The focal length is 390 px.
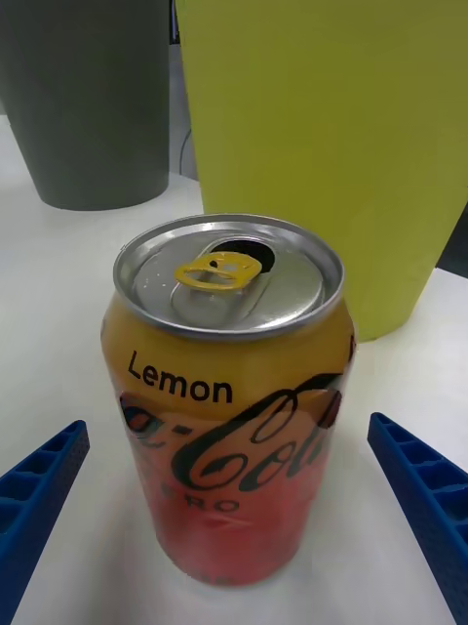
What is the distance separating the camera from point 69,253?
0.352 m

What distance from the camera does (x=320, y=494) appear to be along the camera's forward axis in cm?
17.4

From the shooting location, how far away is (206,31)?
0.552 feet

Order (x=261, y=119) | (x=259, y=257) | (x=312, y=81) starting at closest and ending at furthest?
(x=259, y=257) < (x=312, y=81) < (x=261, y=119)

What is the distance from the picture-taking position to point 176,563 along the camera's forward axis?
149 millimetres

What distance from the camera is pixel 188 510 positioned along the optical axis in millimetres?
107

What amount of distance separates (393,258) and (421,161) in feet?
0.179

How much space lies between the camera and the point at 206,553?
125 mm

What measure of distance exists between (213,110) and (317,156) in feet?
0.197

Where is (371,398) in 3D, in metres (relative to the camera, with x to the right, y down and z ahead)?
(0.081, 0.047, 0.218)

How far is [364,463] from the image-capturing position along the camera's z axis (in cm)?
18.7

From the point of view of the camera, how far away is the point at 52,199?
1.420ft

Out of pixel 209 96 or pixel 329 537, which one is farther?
pixel 209 96

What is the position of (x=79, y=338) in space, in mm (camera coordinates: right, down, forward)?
(-102, 15, 260)

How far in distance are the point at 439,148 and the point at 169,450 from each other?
0.168 meters

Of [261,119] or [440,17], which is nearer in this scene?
[440,17]

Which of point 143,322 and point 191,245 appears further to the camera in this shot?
point 191,245

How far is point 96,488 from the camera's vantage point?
0.176m

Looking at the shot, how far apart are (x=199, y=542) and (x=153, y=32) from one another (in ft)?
1.350

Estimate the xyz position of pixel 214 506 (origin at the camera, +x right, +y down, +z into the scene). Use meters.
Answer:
(-0.004, 0.051, 0.102)

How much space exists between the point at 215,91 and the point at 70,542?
0.694 feet

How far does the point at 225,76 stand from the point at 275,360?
151 mm

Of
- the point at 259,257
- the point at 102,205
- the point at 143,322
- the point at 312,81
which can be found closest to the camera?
the point at 143,322
